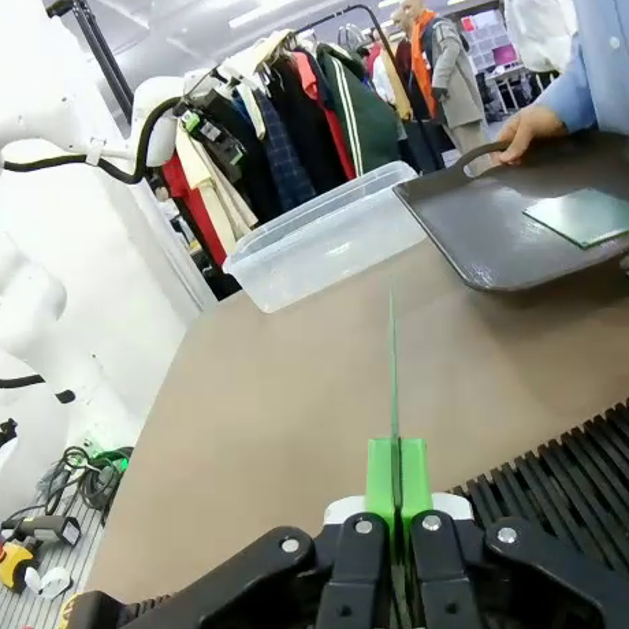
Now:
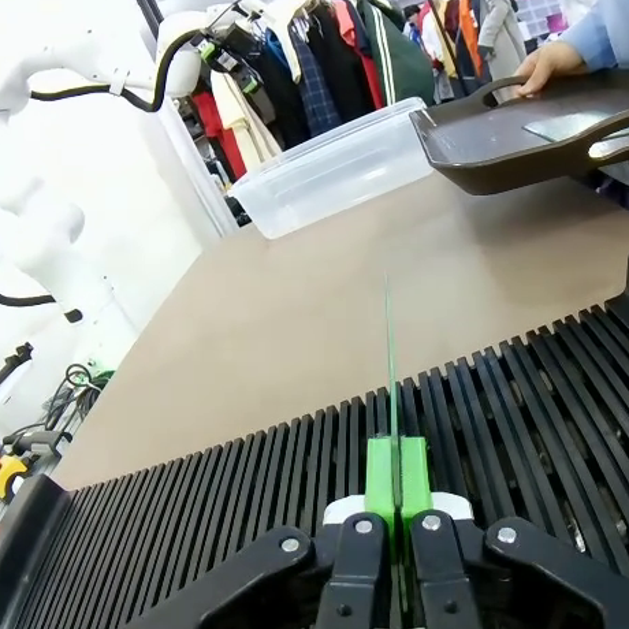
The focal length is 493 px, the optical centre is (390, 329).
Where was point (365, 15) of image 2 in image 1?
[326, 68]
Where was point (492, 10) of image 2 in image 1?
[444, 51]
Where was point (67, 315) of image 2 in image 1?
[59, 395]
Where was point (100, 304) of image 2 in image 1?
[92, 383]
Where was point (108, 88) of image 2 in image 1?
[85, 158]
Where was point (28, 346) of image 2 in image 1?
[11, 422]
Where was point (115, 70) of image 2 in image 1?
[91, 139]
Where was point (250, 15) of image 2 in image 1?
[230, 81]
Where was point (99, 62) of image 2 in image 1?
[77, 132]
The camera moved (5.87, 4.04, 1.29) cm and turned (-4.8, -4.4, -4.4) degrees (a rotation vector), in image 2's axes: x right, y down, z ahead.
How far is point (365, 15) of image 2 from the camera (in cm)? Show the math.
Match in image 1: (326, 68)
Lens distortion: too large to triangulate
Depth by eye ≈ 159.4 cm
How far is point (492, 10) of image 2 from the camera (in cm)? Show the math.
Match in image 1: (444, 51)
Lens distortion: too large to triangulate
Depth by eye ≈ 256.9 cm
